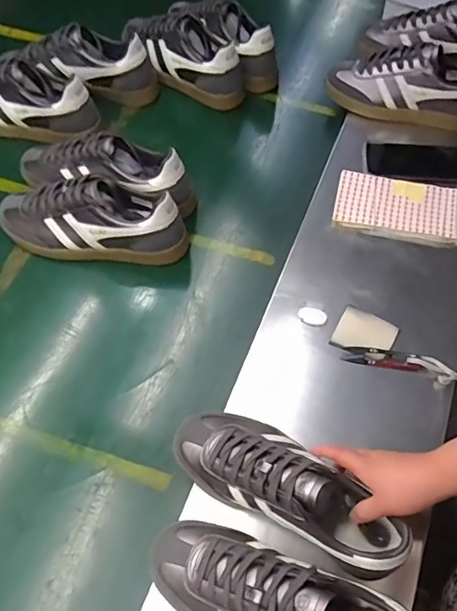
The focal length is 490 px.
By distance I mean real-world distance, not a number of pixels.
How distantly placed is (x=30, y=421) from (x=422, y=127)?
757 millimetres

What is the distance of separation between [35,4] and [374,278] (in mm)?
1154

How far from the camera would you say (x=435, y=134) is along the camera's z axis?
848 millimetres

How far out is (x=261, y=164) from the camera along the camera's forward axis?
1.045 metres

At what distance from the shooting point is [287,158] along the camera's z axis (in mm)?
1004

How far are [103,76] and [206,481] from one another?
2.311 ft

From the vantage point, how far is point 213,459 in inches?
20.09

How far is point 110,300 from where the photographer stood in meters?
0.737

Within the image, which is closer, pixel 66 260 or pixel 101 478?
pixel 101 478

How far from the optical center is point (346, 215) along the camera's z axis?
73.9 cm

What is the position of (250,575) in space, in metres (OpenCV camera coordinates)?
(0.020, 0.247, 0.427)

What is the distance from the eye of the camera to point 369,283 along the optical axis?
67.4 centimetres

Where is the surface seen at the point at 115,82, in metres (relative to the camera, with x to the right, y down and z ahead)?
(-0.181, -0.367, 0.918)

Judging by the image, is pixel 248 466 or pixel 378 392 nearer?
pixel 248 466

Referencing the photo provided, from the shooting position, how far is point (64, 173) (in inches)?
31.60

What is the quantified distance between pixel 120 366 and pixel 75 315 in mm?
93

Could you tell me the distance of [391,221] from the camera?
72.8 cm

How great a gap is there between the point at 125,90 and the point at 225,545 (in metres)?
0.775

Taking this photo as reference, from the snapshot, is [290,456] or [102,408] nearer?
[290,456]

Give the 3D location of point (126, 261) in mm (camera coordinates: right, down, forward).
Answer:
(-145, -60, 769)

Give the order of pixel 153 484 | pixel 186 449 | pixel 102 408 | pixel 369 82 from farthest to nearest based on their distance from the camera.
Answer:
1. pixel 369 82
2. pixel 102 408
3. pixel 153 484
4. pixel 186 449

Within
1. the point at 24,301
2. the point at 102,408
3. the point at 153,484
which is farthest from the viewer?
the point at 24,301

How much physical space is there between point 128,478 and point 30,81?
25.30 inches
